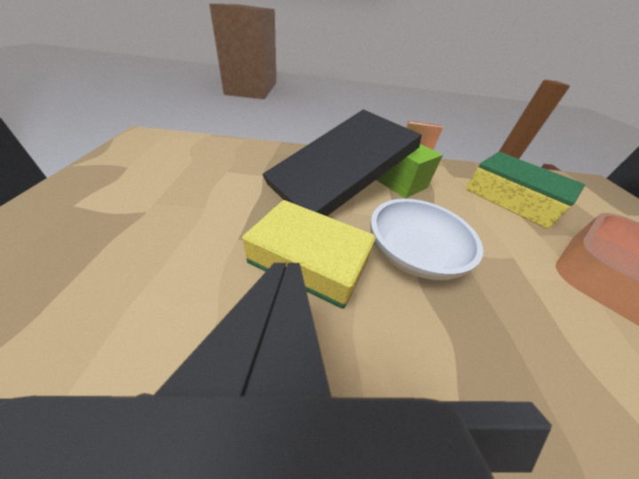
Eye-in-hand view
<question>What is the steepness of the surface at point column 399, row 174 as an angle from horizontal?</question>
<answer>90°</answer>
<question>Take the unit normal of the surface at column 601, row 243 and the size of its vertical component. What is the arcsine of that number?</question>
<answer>89°</answer>
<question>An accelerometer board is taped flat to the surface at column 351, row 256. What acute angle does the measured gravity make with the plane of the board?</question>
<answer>90°</answer>
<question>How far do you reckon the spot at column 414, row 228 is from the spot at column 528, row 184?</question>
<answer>15.4 centimeters</answer>
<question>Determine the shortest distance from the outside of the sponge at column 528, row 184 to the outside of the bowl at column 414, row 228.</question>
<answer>11.5 centimeters</answer>
